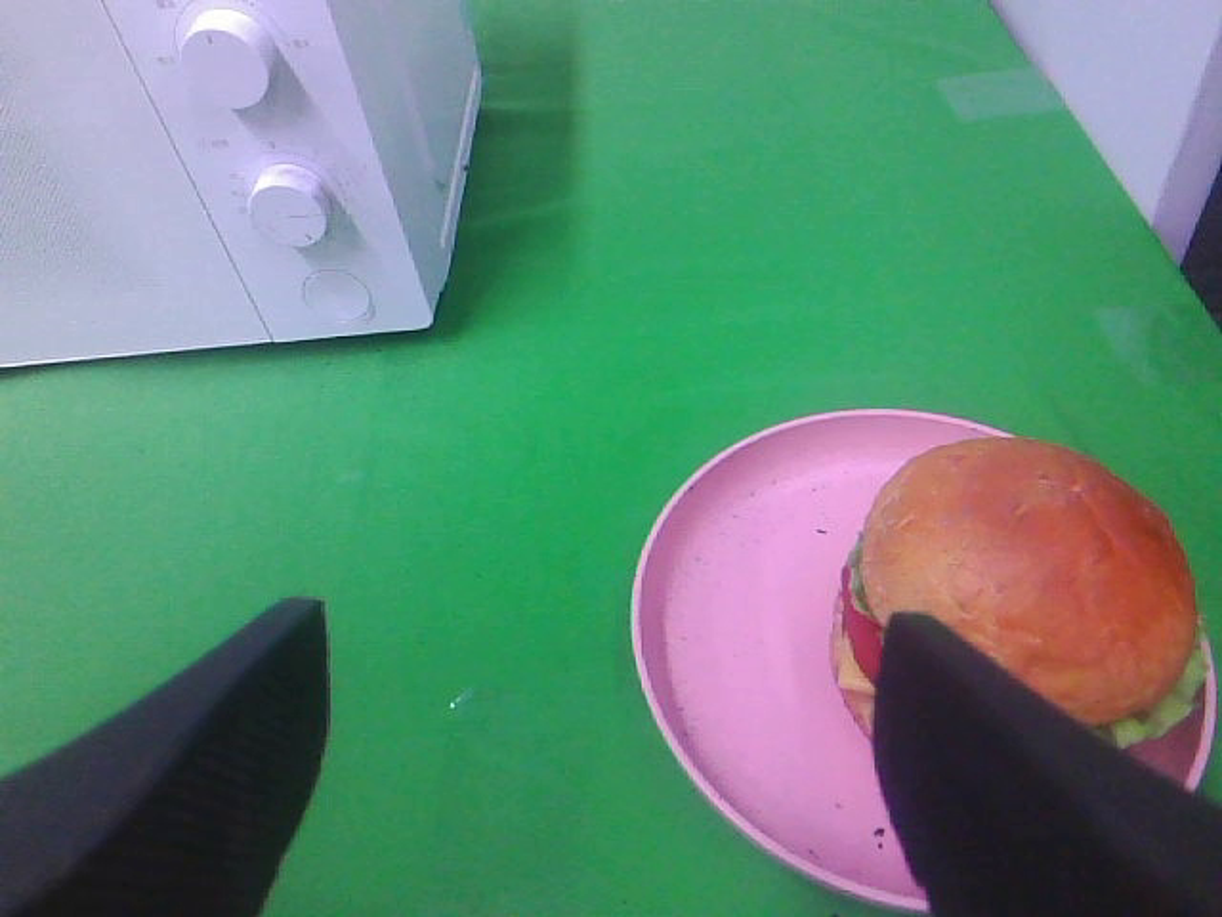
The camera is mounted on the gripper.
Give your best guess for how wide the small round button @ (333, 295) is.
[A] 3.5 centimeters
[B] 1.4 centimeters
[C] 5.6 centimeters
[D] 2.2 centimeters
[A] 3.5 centimeters
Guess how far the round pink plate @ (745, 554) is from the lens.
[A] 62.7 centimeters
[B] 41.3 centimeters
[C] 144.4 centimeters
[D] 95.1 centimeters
[B] 41.3 centimeters
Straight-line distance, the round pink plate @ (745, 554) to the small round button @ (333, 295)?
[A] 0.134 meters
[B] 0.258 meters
[B] 0.258 meters
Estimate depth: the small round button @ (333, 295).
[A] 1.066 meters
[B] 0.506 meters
[B] 0.506 meters
